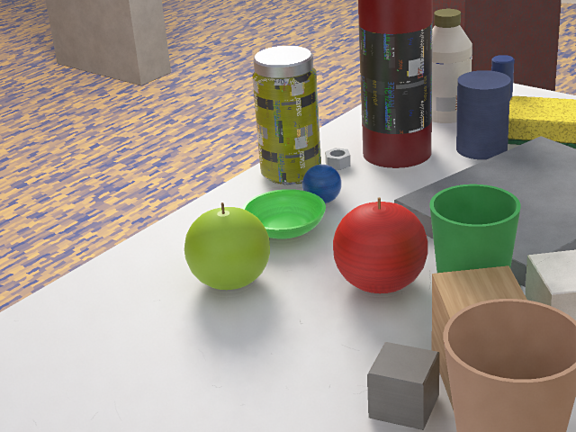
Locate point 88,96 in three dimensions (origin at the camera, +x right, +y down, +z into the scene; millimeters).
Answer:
(-733, -438, 3623)

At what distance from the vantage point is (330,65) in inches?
147.51

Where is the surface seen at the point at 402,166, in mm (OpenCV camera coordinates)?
(124, -53, 1061)

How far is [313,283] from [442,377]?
0.172 metres

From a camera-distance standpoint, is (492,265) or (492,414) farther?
(492,265)

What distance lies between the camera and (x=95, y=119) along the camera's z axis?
3.428 m

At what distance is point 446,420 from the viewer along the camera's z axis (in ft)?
2.303

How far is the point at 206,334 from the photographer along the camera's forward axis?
0.814m

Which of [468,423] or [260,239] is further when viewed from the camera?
[260,239]

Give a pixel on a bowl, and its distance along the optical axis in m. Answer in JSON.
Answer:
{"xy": [287, 211], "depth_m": 0.980}

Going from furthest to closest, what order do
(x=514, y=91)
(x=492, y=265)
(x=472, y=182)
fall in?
(x=514, y=91), (x=472, y=182), (x=492, y=265)

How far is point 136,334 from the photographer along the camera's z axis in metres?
0.821

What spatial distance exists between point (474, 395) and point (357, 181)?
470mm

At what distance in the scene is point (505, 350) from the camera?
2.166ft

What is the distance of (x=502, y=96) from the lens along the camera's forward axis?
3.400 ft

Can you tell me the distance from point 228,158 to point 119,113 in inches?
23.13

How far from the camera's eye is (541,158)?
100.9 cm

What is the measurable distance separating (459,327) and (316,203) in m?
0.348

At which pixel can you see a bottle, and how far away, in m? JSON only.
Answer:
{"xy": [448, 63], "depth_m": 1.122}
